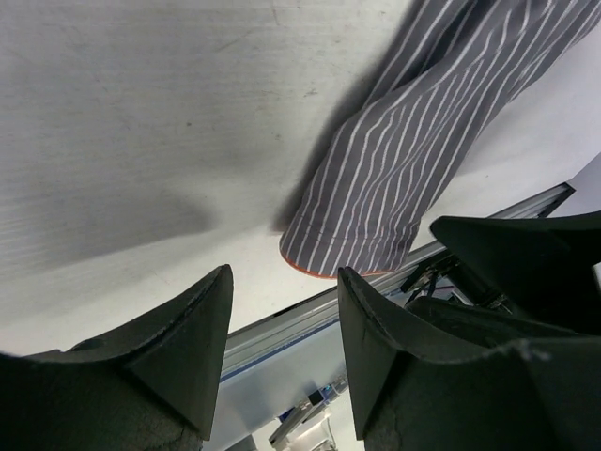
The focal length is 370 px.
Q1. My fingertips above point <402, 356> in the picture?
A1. yes

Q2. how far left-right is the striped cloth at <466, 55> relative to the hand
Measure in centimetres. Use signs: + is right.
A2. +6.3

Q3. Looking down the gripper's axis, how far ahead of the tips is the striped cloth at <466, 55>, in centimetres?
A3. 4.8

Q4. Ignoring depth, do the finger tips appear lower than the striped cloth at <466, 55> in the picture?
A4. yes

